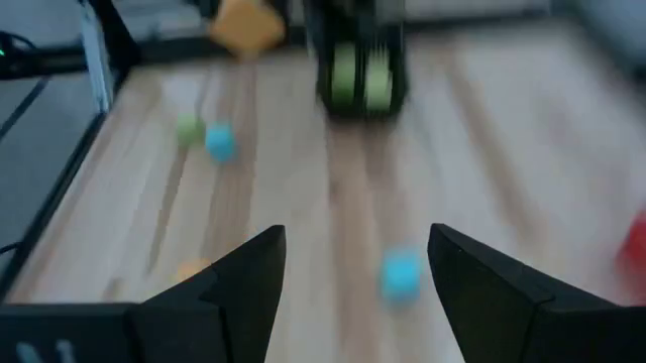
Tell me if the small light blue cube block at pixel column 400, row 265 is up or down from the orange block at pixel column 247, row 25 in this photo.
down
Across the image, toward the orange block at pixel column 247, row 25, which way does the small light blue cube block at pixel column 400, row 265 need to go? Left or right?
left
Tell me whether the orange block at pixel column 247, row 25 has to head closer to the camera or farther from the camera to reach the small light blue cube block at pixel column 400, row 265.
farther
